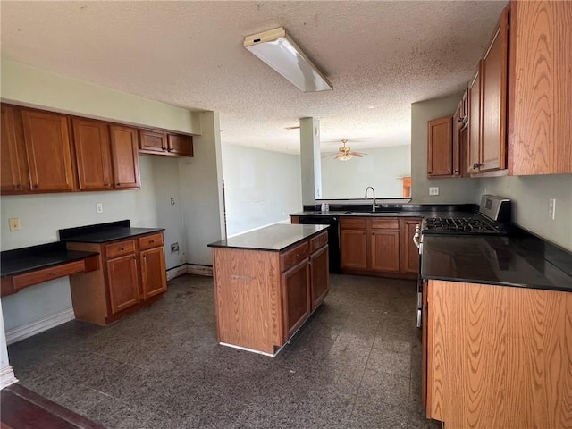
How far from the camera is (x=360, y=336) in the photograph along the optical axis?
2.53 m

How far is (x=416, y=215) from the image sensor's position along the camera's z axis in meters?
3.78

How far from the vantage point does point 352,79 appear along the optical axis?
9.70ft

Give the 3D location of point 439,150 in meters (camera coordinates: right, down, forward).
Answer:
(1.88, -0.78, 3.69)

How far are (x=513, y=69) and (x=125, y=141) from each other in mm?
3491

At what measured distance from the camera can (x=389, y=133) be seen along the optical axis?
6.46 meters

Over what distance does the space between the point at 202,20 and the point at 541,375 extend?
8.28 feet

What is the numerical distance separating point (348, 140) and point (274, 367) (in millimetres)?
6021

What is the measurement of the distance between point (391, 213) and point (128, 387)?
347cm

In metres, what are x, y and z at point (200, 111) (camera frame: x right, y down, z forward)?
(-1.17, -1.41, 4.11)

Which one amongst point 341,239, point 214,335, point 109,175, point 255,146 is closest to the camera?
point 214,335

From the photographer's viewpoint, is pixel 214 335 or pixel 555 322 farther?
pixel 214 335

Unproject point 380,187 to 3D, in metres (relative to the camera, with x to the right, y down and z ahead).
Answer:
(3.00, -0.87, 9.55)

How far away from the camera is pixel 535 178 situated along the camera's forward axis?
6.25 feet

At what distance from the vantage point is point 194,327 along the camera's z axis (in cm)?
282

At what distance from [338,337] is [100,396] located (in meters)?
1.74

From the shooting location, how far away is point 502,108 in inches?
52.8

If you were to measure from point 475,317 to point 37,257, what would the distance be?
3.35 metres

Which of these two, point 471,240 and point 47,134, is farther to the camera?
point 47,134

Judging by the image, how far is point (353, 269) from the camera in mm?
4176

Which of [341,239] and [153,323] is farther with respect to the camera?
[341,239]

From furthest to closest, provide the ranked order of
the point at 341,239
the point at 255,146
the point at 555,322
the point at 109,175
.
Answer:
the point at 255,146, the point at 341,239, the point at 109,175, the point at 555,322

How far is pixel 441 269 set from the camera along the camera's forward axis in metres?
1.48
